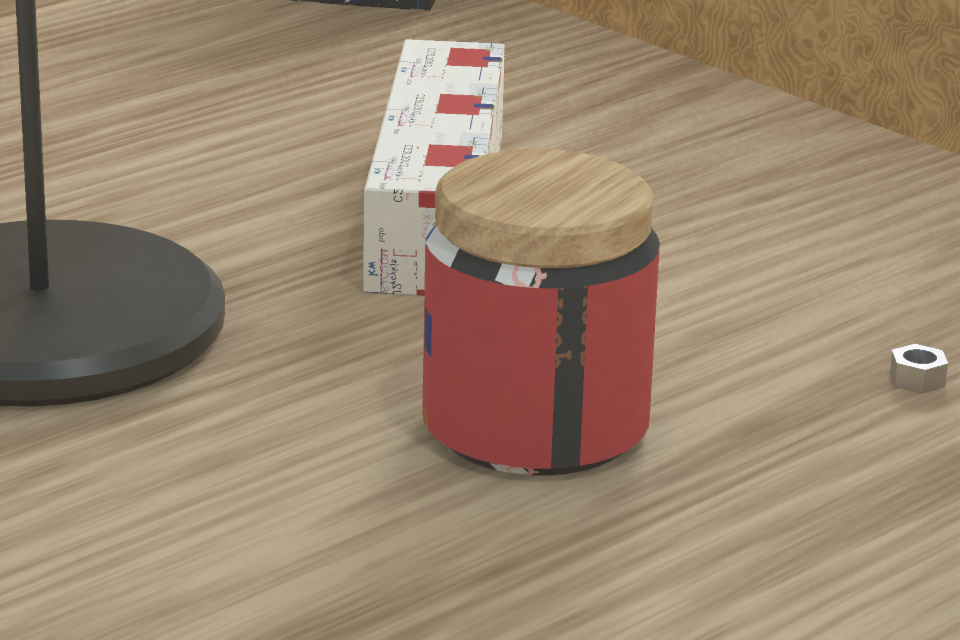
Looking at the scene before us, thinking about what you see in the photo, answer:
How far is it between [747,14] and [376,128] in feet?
1.025

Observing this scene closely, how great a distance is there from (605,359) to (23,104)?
24.4 centimetres

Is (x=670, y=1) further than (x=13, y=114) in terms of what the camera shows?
Yes

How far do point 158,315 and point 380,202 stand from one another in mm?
105

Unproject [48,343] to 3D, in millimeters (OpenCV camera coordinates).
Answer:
(-159, 9, 1005)

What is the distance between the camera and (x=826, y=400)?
1019 mm

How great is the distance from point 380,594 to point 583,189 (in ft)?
0.539

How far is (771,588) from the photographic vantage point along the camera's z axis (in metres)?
0.894

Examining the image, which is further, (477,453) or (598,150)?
(598,150)

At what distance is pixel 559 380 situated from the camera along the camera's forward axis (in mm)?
938

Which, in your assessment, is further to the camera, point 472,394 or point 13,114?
point 13,114

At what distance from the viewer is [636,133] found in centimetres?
126.2

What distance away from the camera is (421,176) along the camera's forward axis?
108.8 cm

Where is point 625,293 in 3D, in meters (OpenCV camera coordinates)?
(0.050, -0.009, 0.936)

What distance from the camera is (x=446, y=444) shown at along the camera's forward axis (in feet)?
3.168

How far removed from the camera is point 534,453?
0.950 metres

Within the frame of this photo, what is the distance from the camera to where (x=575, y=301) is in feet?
3.040

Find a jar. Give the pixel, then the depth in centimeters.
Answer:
(539, 311), 92.6 centimeters
